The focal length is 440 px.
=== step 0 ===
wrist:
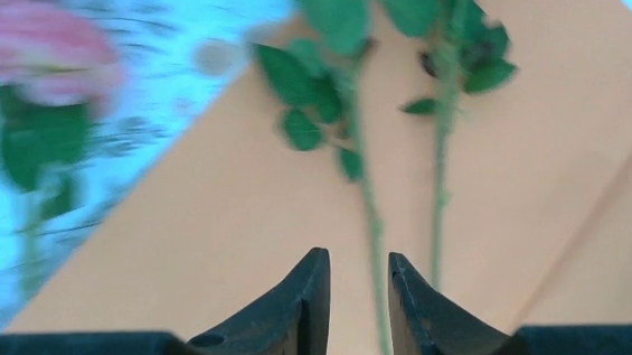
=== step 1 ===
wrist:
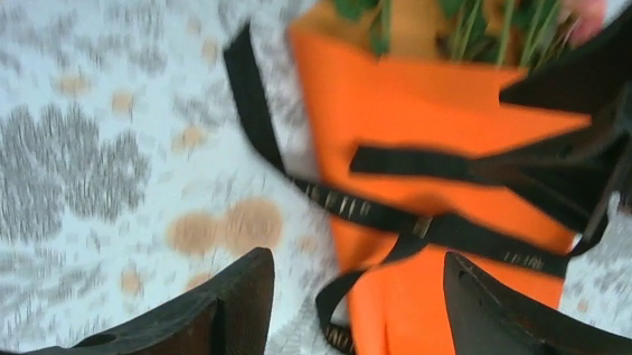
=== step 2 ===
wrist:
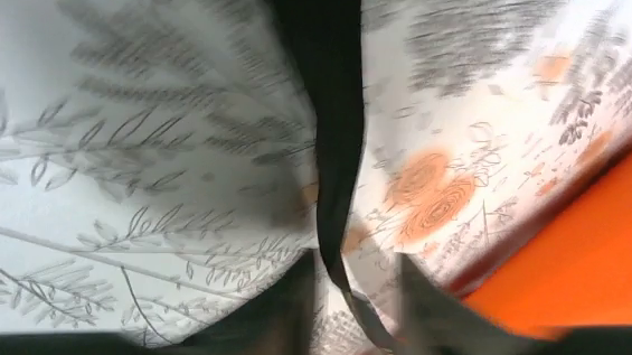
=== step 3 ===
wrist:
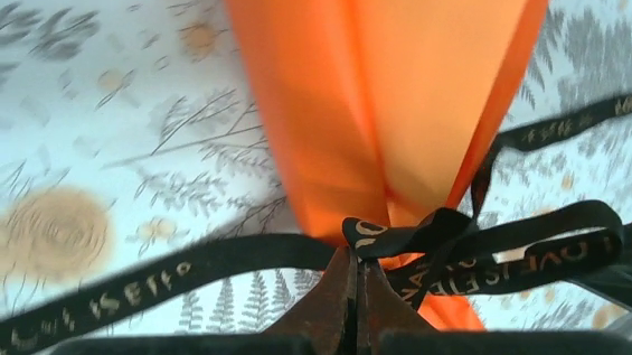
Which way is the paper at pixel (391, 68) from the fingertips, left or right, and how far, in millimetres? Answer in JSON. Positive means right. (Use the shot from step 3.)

{"right_mm": 14}

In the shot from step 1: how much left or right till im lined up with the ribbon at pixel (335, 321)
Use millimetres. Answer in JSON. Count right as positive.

{"right_mm": -17}

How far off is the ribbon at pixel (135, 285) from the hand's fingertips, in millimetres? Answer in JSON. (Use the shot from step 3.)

{"estimate_mm": 142}

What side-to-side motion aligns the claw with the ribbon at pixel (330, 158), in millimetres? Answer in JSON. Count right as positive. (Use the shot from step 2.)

{"right_mm": -8}

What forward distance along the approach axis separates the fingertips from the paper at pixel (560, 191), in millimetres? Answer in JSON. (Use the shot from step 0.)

{"estimate_mm": 155}

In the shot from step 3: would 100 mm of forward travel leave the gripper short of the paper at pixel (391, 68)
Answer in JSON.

{"estimate": false}

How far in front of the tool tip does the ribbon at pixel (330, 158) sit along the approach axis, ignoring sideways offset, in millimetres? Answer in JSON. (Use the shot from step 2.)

{"estimate_mm": 8}

